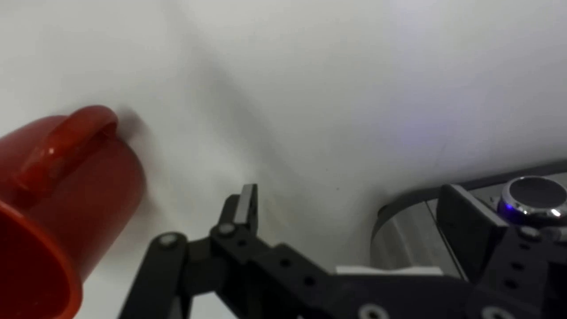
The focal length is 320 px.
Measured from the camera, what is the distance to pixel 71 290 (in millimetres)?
146

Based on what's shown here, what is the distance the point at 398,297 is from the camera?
86 millimetres

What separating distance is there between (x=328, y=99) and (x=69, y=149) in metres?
0.124

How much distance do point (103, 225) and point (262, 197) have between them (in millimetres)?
89

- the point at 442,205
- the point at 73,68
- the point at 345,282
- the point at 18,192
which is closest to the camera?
the point at 345,282

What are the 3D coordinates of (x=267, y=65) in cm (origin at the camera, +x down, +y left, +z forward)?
(-4.9, 0.9, 16.7)

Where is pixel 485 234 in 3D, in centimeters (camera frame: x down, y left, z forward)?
(2.8, -7.7, 12.4)

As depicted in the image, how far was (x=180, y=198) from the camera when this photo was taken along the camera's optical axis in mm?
215

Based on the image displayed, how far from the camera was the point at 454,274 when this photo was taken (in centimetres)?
14.3

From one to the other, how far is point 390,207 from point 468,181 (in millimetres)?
46

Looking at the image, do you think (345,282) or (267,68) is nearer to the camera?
(345,282)

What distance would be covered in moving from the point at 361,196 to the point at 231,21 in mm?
123

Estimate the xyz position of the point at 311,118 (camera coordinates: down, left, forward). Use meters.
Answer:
(-0.023, -0.014, 0.179)

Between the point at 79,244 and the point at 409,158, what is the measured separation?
0.173 metres

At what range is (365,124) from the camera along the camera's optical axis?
17.7cm

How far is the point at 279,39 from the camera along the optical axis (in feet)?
0.526

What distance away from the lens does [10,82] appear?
0.186 meters

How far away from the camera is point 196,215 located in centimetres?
22.0

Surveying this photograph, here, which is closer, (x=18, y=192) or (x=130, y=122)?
(x=18, y=192)

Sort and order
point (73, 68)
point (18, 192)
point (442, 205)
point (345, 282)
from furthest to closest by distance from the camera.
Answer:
point (73, 68) > point (442, 205) > point (18, 192) > point (345, 282)

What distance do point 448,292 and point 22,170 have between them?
0.163 meters

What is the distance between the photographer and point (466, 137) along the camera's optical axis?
0.175m
